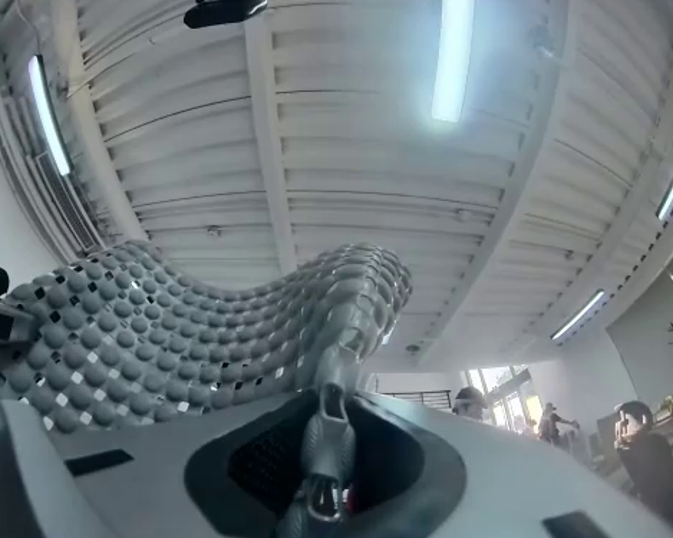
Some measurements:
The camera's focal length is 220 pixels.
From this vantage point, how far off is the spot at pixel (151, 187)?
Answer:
157.9 cm
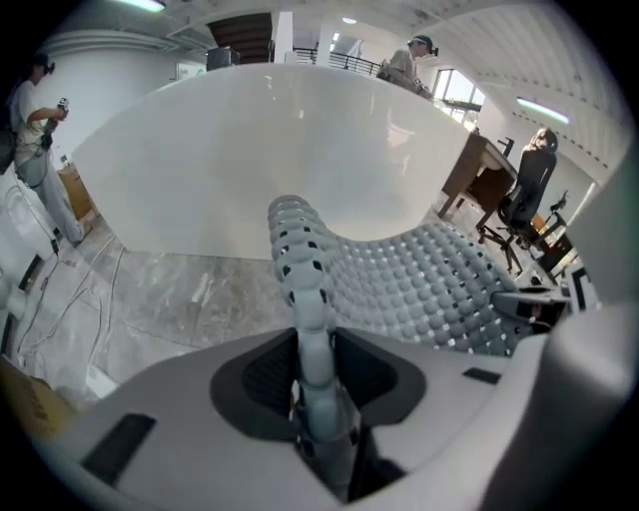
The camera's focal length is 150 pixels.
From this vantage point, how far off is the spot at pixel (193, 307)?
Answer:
40.1 cm
